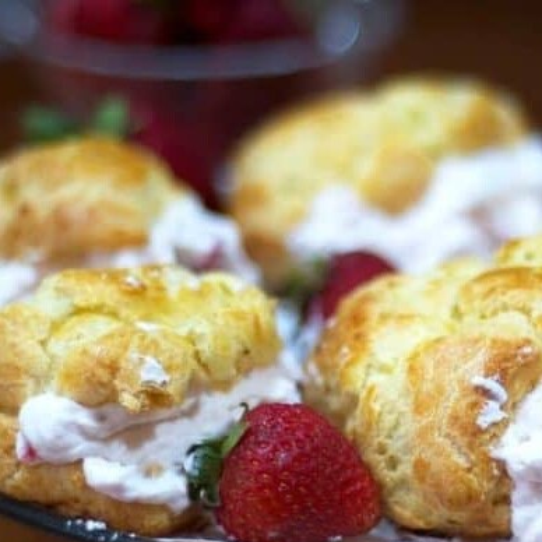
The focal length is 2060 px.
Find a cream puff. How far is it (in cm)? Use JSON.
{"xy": [521, 396], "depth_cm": 38.9}
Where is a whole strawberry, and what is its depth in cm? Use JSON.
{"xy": [285, 479], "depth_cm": 37.7}
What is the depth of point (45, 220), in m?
0.433
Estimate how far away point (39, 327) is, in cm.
39.7
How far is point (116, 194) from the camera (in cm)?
44.1
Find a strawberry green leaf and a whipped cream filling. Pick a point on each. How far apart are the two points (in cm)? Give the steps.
Strawberry green leaf: pixel (210, 464), depth ~ 38.4 cm
Whipped cream filling: pixel (138, 437), depth ~ 38.8 cm
Gap in the image plane ~ 1.5 cm
Depth gap = 38.8 - 38.4 = 0.4 cm
Total distance = sqrt(gap in the image plane**2 + depth gap**2) = sqrt(1.5**2 + 0.4**2) = 1.6 cm
